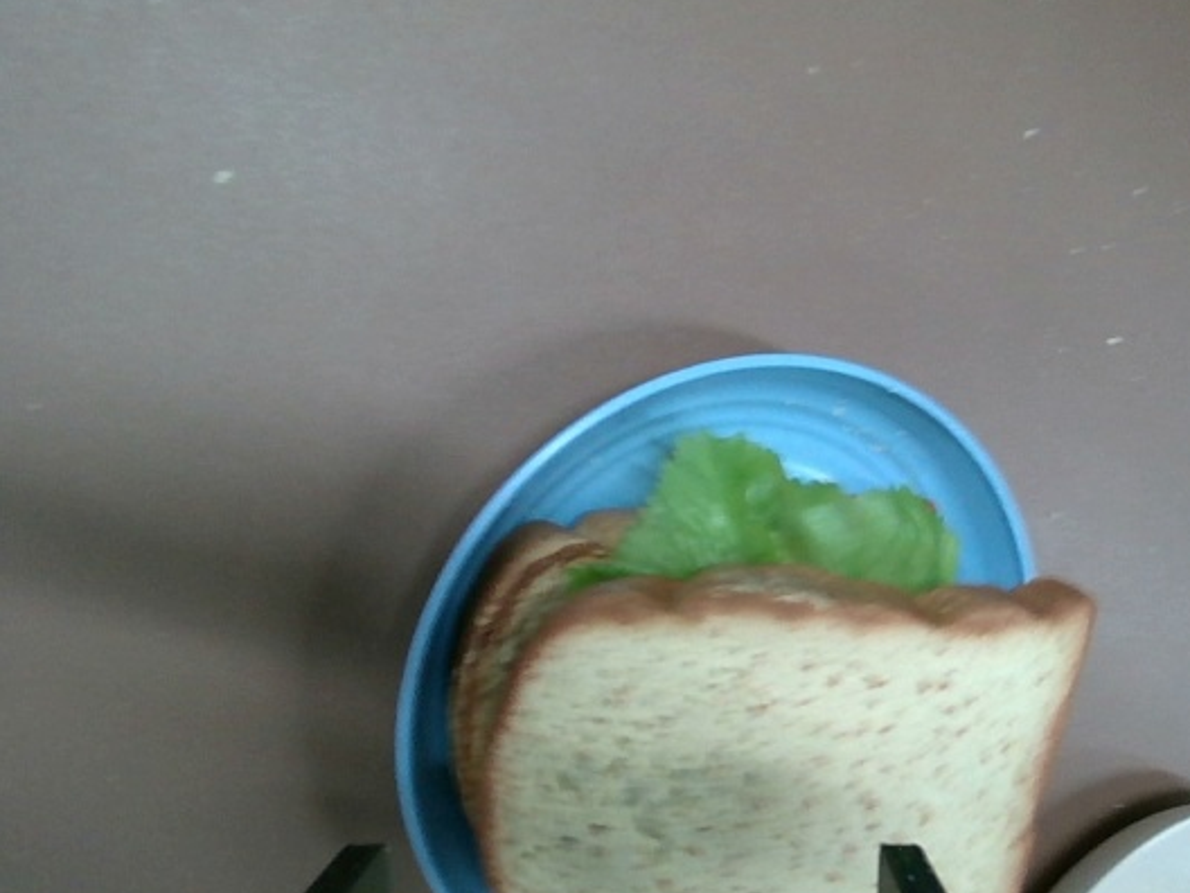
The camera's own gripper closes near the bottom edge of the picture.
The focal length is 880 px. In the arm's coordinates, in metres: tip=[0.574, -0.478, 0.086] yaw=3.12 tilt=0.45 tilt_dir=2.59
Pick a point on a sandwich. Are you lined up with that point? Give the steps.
Sandwich: pixel (774, 774)
Going straight down, the gripper lands at: (592, 789)
Gap right in the image: about 0.038 m
Gap up in the image: about 0.000 m
Image right, in the arm's axes = (cos(yaw), sin(yaw)) = (cos(3.12), sin(3.12)) = (-1.000, 0.022)
Image up, in the arm's axes = (-sin(yaw), cos(yaw)) = (-0.022, -1.000)
Move = gap right * image right + gap up * image up = 0.038 * (-1.000, 0.022) + 0.000 * (-0.022, -1.000) = (-0.038, 0.001) m
New position = tip + move = (0.574, -0.478) + (-0.038, 0.001) = (0.536, -0.477) m
Distance to move = sqrt((-0.038)^2 + 0.001^2) = 0.038 m
Lined up (within 0.02 m)? 0.038 >= 0.02, so no
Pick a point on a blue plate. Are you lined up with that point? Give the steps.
Blue plate: pixel (866, 425)
Going straight down, the gripper lands at: (592, 789)
Gap right in the image: about 0.100 m
Gap up in the image: about 0.061 m
Image right, in the arm's axes = (cos(yaw), sin(yaw)) = (cos(3.12), sin(3.12)) = (-1.000, 0.022)
Image up, in the arm's axes = (-sin(yaw), cos(yaw)) = (-0.022, -1.000)
Move = gap right * image right + gap up * image up = 0.100 * (-1.000, 0.022) + 0.061 * (-0.022, -1.000) = (-0.101, -0.059) m
New position = tip + move = (0.574, -0.478) + (-0.101, -0.059) = (0.473, -0.537) m
Distance to move = sqrt((-0.101)^2 + (-0.059)^2) = 0.117 m
Lined up (within 0.02 m)? 0.117 >= 0.02, so no
